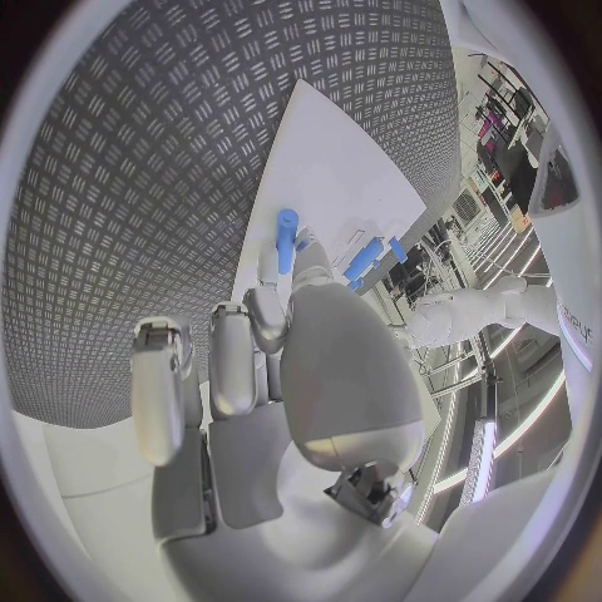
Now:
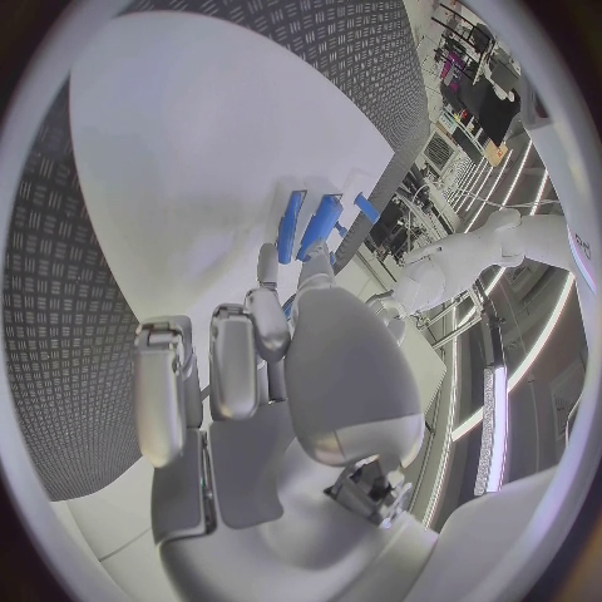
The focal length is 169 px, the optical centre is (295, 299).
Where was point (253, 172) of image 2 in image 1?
[343, 208]
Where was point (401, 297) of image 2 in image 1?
[413, 330]
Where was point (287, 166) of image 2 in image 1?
[360, 209]
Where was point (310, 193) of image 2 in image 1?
[365, 234]
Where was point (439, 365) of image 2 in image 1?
[434, 414]
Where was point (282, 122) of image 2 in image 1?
[367, 184]
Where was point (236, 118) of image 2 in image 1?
[348, 176]
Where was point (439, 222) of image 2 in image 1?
[455, 275]
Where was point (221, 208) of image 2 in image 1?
[319, 223]
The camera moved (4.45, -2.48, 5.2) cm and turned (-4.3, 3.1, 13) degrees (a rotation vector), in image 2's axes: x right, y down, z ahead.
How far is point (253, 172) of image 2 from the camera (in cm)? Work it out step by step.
Same point in image 1: (343, 208)
Lens distortion: too large to triangulate
Depth by eye ≈ 9.0 cm
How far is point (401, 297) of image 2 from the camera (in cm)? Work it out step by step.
Same point in image 1: (413, 330)
Lens distortion: too large to triangulate
Depth by eye ≈ 33.2 cm
